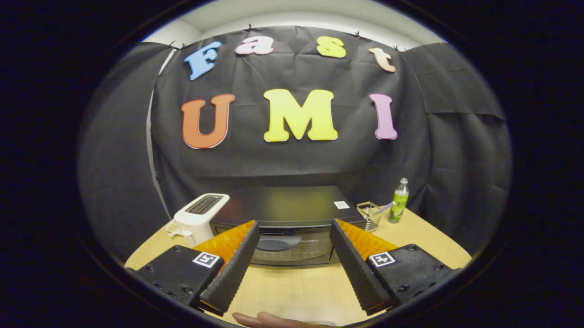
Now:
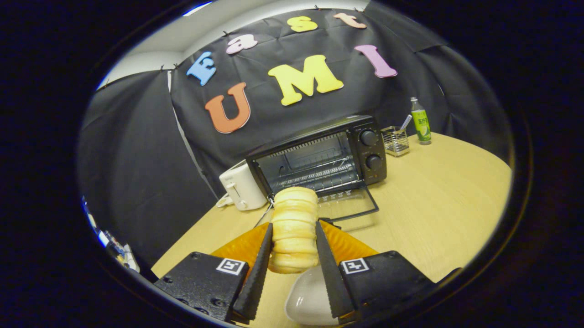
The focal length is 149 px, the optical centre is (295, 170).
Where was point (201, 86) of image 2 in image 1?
[189, 80]
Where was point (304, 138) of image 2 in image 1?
[281, 231]
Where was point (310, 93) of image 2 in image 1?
[299, 135]
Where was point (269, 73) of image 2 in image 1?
[265, 94]
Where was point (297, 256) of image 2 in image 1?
out of view
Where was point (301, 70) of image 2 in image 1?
[301, 104]
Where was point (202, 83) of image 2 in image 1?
[192, 77]
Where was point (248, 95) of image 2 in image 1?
[231, 113]
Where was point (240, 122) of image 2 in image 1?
[211, 142]
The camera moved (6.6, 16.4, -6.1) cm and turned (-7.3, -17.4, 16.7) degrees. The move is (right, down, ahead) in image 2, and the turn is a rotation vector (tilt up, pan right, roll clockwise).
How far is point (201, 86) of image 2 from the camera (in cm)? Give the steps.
Match in image 1: (189, 80)
Lens distortion: too large to triangulate
Depth by eye ~ 72.8 cm
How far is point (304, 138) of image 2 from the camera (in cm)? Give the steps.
Match in image 1: (281, 231)
Lens distortion: too large to triangulate
Depth by eye ~ 31.2 cm
